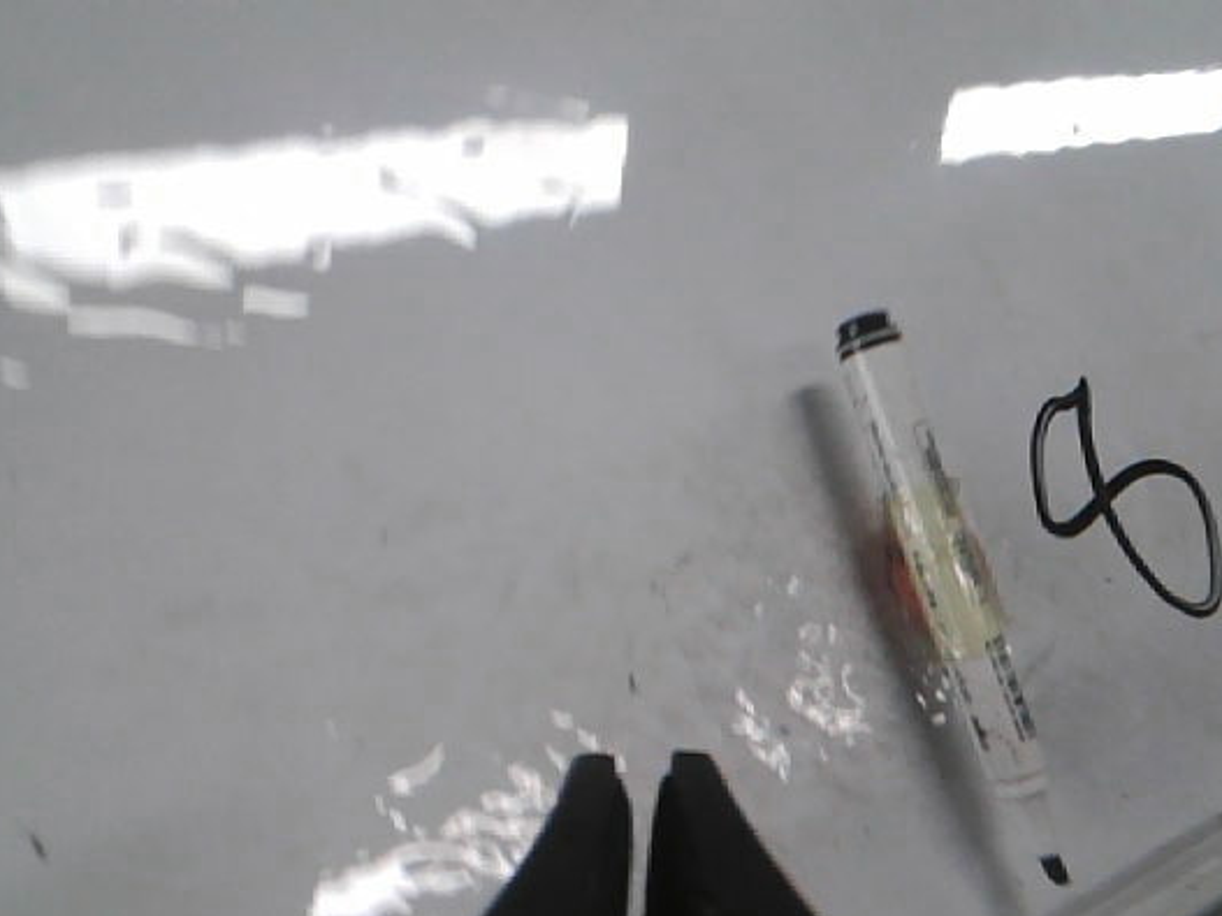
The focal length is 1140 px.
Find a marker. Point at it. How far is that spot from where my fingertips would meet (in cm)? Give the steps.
Where the fingertips would meet: at (644, 835), depth ≈ 11.6 cm
Marker: at (954, 585), depth ≈ 27.0 cm
Forward = object depth - fingertip depth = 27.0 - 11.6 = 15.4 cm
Right of the fingertips ≈ 7.3 cm
Down from the fingertips ≈ -1.5 cm
Total distance = √(forward² + right² + down²) = √(15.4² + 7.3² + (-1.5)²) = 17.1 cm
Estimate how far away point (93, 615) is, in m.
0.207
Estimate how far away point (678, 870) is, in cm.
9.0
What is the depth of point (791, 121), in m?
0.312
